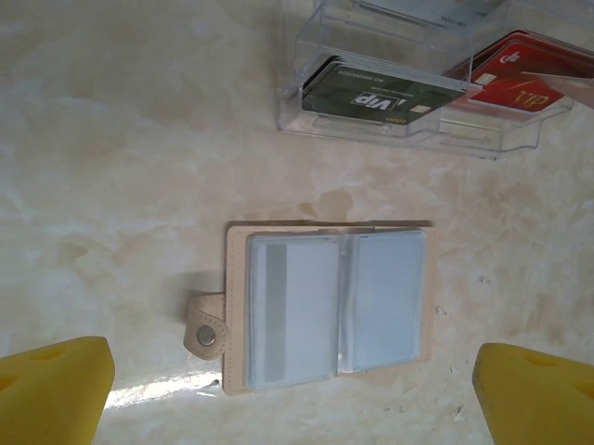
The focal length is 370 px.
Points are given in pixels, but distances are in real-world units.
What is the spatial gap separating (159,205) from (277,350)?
0.11 metres

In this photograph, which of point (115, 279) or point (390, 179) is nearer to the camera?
point (115, 279)

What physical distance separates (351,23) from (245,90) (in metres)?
0.08

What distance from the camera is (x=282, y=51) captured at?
22.0 centimetres

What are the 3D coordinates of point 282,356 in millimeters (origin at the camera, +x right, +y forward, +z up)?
(-5, 227, -82)

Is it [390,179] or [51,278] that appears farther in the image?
[390,179]

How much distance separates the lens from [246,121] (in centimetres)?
21.5

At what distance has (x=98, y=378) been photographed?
8.9 cm

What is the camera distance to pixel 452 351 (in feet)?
0.97

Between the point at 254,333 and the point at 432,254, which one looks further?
the point at 432,254

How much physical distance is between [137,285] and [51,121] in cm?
9.2

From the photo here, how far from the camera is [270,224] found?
0.23m

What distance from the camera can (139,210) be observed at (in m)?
0.20

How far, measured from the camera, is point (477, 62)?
21.0 centimetres

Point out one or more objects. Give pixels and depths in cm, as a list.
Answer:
- tan folding card holder (325, 311): 23.6 cm

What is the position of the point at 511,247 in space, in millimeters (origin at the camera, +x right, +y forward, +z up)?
(191, 314, -19)

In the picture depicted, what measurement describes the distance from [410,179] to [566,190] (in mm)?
186

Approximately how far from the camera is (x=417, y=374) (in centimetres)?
28.2
